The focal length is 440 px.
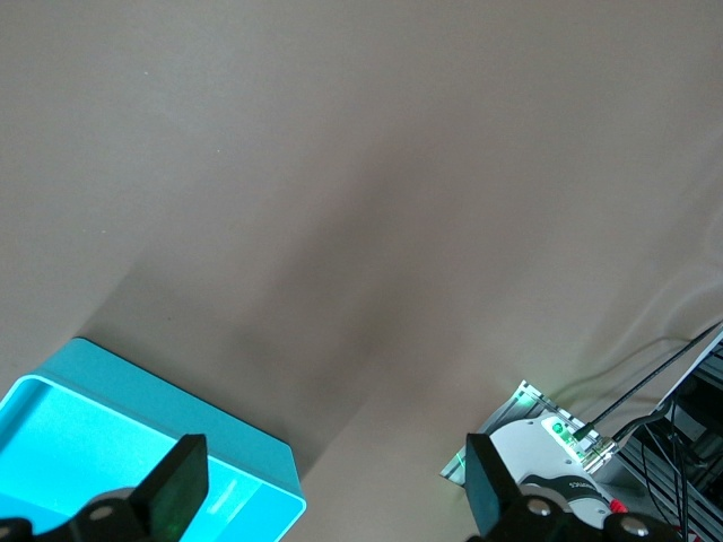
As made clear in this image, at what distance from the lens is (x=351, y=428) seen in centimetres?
60.8

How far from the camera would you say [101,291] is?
474 millimetres

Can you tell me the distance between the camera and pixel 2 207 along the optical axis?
0.428 meters

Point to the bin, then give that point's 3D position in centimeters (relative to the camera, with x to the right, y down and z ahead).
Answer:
[148, 418], at (-22.1, 14.5, 44.3)

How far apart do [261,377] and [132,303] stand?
17.4 cm

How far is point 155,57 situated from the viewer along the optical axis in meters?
0.419

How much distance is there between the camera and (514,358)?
0.637 metres

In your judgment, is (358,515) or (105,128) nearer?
(105,128)

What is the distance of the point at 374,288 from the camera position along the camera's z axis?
549mm

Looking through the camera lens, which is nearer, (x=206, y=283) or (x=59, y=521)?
(x=206, y=283)

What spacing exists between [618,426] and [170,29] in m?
0.844

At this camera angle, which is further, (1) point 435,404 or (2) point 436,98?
(1) point 435,404

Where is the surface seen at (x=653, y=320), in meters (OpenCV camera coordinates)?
(0.450, 0.069, 0.678)

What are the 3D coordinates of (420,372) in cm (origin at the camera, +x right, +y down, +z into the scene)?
(7.7, 13.3, 60.5)

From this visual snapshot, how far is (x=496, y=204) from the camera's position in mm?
553

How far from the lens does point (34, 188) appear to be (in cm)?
42.9

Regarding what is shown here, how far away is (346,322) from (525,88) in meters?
0.355

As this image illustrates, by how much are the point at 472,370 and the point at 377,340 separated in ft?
0.511
